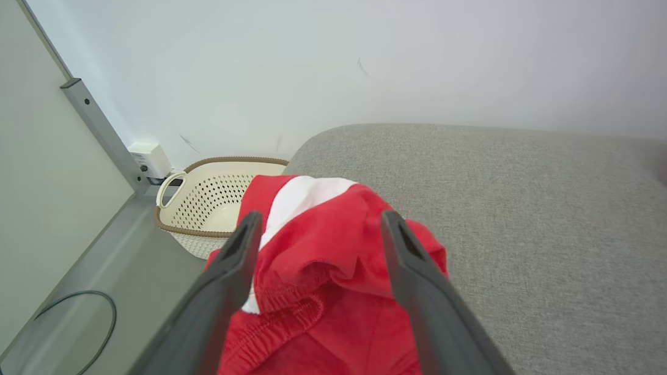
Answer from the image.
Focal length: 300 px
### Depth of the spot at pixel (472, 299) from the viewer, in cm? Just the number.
19.2

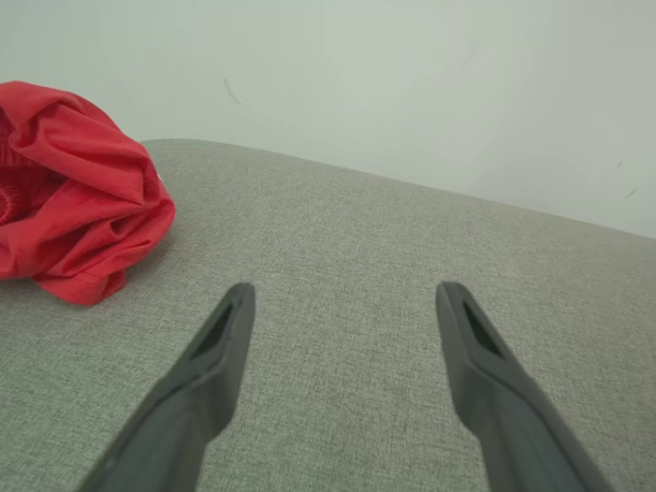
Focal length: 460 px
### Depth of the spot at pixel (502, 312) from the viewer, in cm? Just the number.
27.9

